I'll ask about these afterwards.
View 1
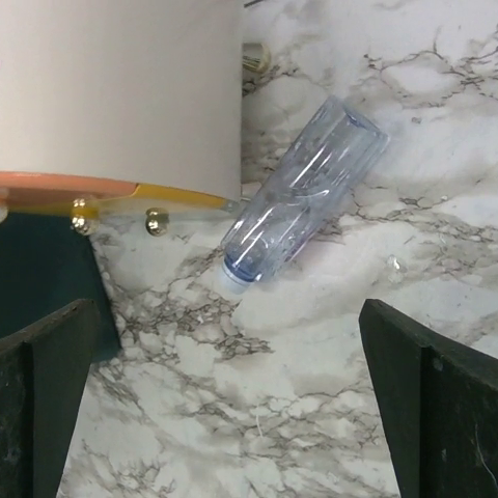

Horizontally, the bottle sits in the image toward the right.
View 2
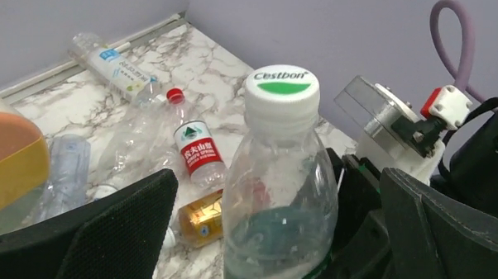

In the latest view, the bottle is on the left.
